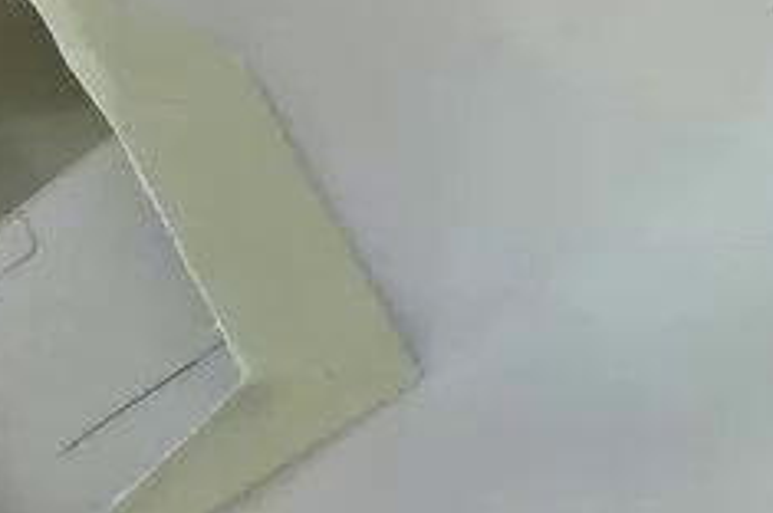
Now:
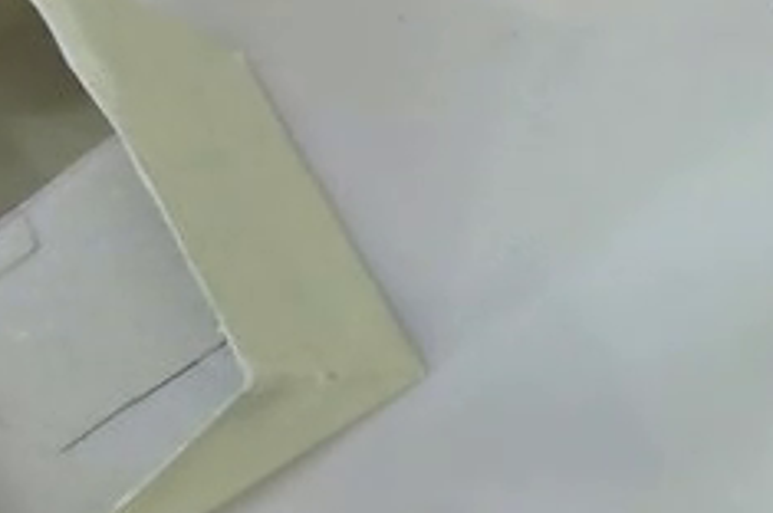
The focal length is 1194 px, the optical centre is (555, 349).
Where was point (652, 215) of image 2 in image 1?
[650, 215]
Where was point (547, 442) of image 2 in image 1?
[545, 441]
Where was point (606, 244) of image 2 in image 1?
[604, 244]
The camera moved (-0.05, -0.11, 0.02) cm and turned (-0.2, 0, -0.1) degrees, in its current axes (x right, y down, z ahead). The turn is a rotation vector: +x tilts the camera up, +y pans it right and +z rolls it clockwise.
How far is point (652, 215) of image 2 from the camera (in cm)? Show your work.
Same point in image 1: (650, 215)
Lens distortion: small
Corrected for the turn = (650, 215) rotated by (0.2, 0, 0.1) degrees = (650, 211)
Shift in y = 211 - 215 = -4 px, too small to triangulate
Estimated depth ≈ 24.1 cm
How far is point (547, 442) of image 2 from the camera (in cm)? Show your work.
Same point in image 1: (545, 441)
Lens distortion: small
Corrected for the turn = (545, 441) rotated by (0.2, 0, 0.1) degrees = (545, 437)
Shift in y = 437 - 442 = -5 px, too small to triangulate
Estimated depth ≈ 24.2 cm
